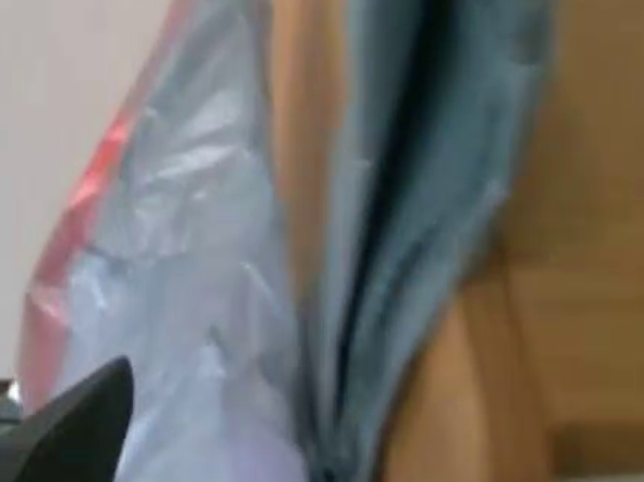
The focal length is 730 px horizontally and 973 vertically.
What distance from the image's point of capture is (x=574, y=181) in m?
0.166

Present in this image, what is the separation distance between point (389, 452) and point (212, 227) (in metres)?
0.070

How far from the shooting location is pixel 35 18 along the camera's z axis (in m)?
0.416

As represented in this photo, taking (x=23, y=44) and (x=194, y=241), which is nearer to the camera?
(x=194, y=241)

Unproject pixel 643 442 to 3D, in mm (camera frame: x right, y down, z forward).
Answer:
(60, 28, 131)

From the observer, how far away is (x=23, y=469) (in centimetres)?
9.4

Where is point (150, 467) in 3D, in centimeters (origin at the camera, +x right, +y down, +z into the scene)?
(-3.8, 3.8, 16.4)

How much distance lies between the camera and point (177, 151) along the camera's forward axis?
210mm

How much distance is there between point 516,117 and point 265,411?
76mm

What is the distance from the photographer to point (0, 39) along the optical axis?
420mm

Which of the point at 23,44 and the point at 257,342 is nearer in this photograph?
the point at 257,342

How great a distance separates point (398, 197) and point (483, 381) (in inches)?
1.25

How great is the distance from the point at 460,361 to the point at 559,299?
1.05 inches

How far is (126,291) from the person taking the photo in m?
0.198

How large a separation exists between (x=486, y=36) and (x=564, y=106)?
61 millimetres

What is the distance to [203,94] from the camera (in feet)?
0.701

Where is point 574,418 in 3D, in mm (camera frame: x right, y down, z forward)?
(45, 24, 126)

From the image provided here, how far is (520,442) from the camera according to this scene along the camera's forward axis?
0.401 ft

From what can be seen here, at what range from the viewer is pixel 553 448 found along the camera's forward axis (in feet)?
0.413

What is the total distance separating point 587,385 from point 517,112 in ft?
0.135
